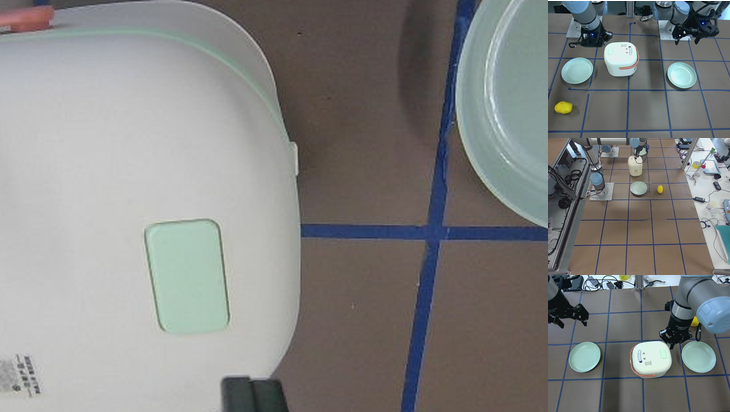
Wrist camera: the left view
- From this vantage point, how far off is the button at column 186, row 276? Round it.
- Approximately 21 centimetres.
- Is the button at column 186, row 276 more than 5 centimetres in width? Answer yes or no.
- No.
